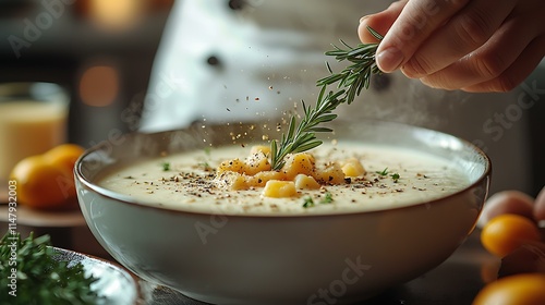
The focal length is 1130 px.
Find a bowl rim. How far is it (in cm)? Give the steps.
Location: (338, 214)
Endpoints: (76, 184), (488, 181)
Size in pixels = √((488 - 76)² + (184 - 181)²) = 412 px
True size ≈ 20.0 cm
Depth = focal length × true size / size in pixels = 1130 × 20.0 / 412 = 54.9 cm
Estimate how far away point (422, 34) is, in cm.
58.3
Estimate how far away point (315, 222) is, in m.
0.518
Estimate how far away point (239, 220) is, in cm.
51.8
